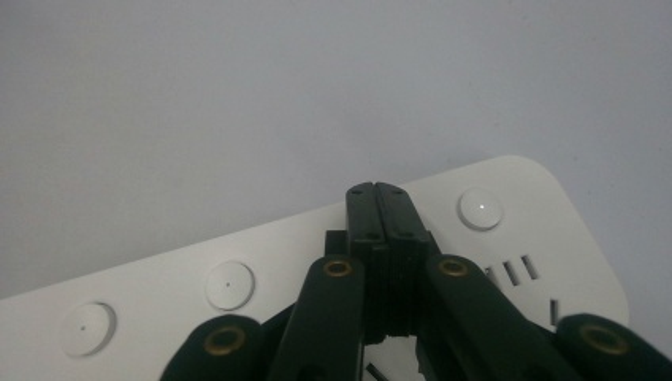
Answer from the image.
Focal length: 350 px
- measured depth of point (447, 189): 0.12 m
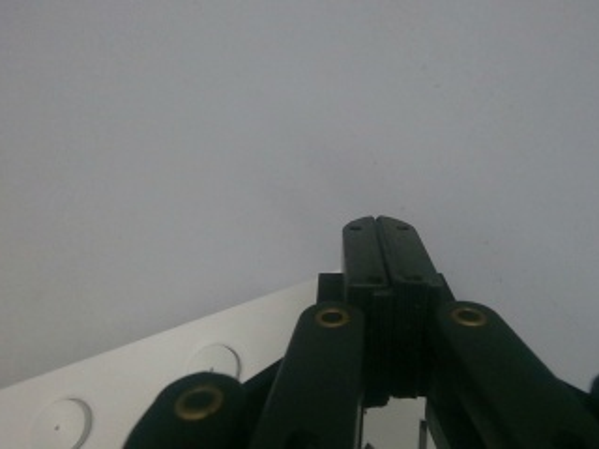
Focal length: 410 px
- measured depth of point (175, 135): 0.20 m
